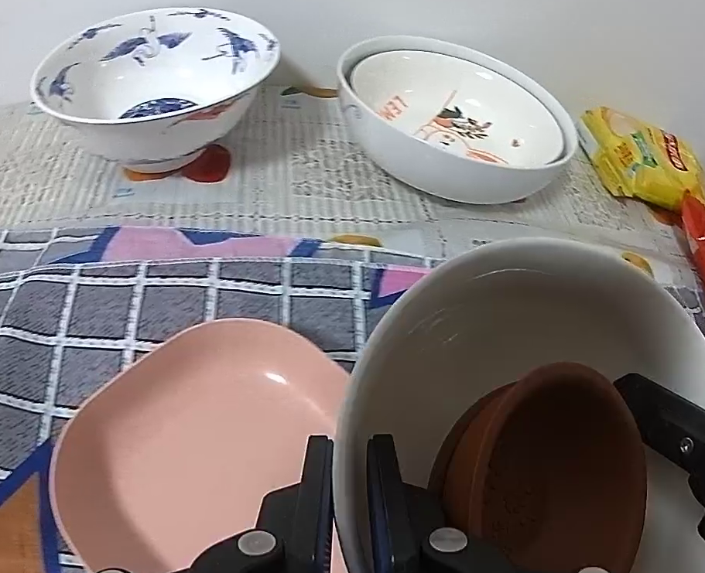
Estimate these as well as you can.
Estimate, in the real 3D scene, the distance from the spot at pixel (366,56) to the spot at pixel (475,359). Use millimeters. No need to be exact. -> 323 mm.
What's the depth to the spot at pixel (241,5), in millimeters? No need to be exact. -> 359 mm.
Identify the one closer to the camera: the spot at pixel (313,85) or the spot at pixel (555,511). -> The spot at pixel (555,511).
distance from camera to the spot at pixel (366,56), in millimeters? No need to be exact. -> 372 mm.
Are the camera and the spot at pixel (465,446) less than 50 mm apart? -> No.
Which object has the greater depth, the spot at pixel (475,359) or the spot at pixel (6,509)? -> The spot at pixel (6,509).
